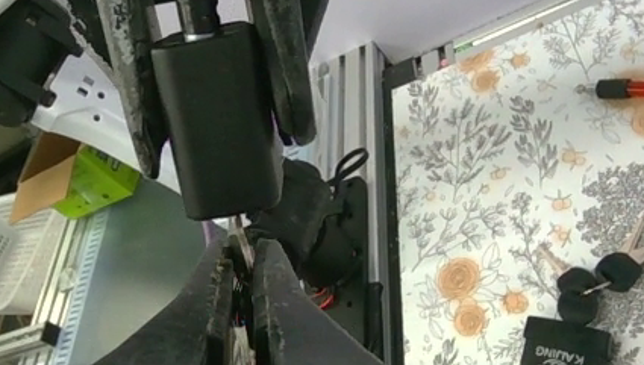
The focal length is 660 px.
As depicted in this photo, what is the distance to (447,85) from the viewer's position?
2.370ft

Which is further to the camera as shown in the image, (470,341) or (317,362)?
(470,341)

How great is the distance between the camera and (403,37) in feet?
2.728

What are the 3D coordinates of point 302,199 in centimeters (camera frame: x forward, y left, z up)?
(57.0, 1.9, -1.4)

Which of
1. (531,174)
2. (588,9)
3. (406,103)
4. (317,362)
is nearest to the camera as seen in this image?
(317,362)

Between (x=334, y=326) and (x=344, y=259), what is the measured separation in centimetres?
54.9

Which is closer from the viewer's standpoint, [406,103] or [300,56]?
[300,56]

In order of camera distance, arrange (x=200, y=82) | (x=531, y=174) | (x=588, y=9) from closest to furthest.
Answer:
1. (x=200, y=82)
2. (x=531, y=174)
3. (x=588, y=9)

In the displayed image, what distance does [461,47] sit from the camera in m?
0.774

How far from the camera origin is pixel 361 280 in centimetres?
63.9

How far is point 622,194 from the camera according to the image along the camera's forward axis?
1.802 feet

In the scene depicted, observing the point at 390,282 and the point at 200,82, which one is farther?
the point at 390,282

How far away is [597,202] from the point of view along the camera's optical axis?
0.557 metres

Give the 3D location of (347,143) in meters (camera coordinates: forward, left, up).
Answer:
(0.761, -0.027, 0.045)

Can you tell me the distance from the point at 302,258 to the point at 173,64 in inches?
18.80

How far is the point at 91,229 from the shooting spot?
3.265 ft

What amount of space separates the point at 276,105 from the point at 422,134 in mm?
602

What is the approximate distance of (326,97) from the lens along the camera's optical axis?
82.9cm

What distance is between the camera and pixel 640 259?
0.511 metres

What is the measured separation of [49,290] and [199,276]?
3.137ft

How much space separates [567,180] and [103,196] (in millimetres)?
659

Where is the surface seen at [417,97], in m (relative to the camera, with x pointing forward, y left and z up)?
(0.739, -0.103, 0.094)

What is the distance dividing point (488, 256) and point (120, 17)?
0.516 meters
